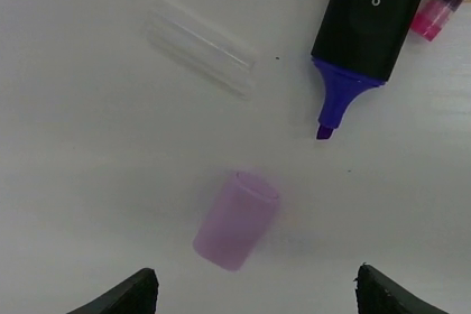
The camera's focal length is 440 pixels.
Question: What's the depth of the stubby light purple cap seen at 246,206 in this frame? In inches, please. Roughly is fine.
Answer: 7 in

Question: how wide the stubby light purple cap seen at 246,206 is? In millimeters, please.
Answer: 24 mm

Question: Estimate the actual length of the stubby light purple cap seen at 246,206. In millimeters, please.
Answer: 41 mm

